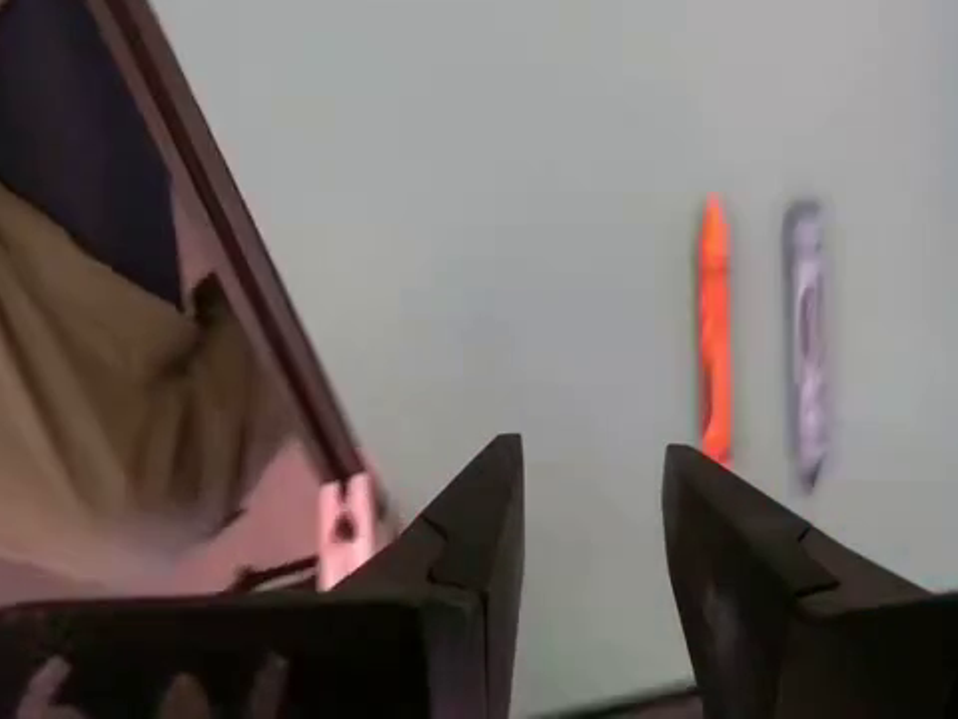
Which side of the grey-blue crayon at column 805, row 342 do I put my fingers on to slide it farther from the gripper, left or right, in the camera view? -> left
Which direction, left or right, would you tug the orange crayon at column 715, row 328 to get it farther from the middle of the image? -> right
